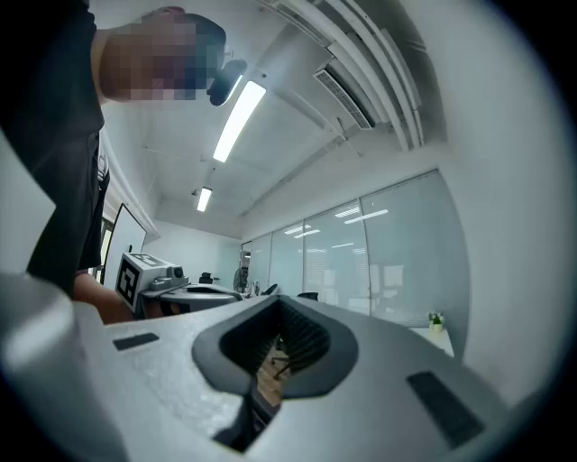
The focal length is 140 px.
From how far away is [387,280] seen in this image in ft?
4.136

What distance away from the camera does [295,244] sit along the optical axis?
2.549 meters

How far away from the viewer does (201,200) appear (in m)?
2.698

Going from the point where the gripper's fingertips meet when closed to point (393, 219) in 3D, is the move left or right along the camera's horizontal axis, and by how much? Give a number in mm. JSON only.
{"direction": "right", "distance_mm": 1233}

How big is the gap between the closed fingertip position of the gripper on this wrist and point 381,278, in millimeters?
1698

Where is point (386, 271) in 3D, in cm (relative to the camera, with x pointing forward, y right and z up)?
(129.2, 111.5, -46.5)

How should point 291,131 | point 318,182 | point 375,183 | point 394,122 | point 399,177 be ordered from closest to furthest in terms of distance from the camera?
point 394,122 → point 399,177 → point 375,183 → point 291,131 → point 318,182

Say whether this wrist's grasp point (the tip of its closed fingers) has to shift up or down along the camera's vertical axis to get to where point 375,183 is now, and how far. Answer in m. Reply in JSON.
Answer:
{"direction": "up", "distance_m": 0.659}

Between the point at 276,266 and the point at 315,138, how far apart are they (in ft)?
8.365

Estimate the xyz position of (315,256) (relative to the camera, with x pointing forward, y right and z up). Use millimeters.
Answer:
(2139, 455, -435)

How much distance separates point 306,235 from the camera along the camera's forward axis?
93.15 inches

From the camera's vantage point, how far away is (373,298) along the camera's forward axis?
1325 mm

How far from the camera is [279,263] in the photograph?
2770mm

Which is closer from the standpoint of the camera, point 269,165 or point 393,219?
point 393,219

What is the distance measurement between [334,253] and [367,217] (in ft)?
2.202

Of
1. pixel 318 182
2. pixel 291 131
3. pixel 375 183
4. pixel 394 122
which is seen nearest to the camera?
pixel 394 122

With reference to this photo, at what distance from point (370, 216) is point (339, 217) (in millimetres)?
462

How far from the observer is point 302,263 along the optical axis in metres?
2.302

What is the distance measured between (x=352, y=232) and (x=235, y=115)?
76.36 inches

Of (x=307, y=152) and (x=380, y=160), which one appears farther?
(x=307, y=152)

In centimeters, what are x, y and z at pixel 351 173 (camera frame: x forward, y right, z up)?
(187.5, 98.1, 85.5)

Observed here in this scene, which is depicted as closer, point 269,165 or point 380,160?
point 380,160

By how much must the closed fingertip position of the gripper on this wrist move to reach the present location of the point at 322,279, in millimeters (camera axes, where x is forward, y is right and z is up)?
(1827, 538, -690)

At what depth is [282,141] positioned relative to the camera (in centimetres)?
204.5

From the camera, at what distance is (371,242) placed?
1.495 metres

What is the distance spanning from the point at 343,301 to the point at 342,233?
3.073 ft

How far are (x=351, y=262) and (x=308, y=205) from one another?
4.186 ft
